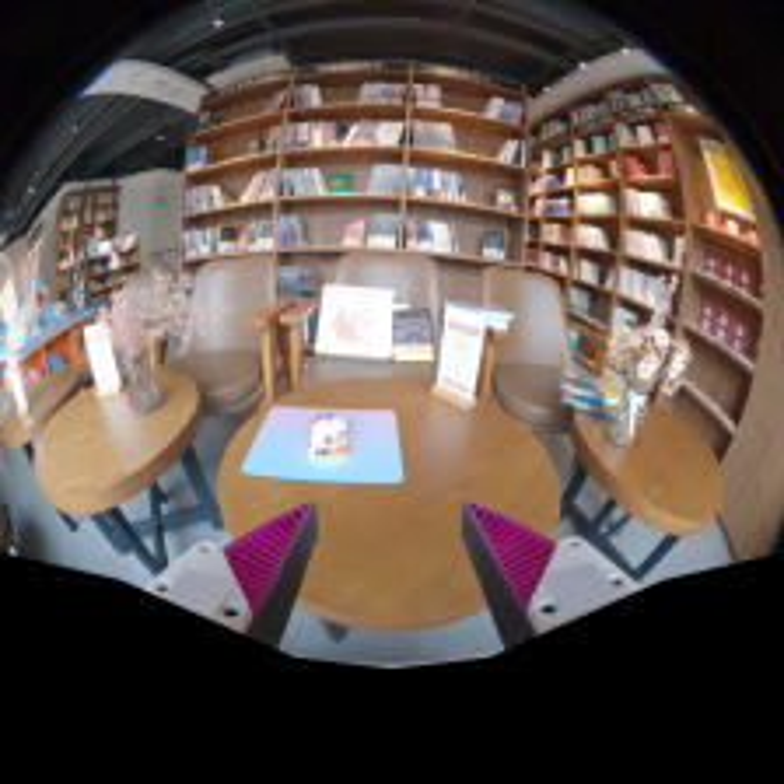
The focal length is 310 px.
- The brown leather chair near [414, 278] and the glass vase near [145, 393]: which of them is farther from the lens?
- The brown leather chair.
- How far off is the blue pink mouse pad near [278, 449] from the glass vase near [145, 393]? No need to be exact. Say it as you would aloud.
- Thirty-eight centimetres.
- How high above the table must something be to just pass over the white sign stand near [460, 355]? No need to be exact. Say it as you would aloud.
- Nineteen centimetres.
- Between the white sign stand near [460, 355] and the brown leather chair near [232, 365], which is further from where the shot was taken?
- The brown leather chair.
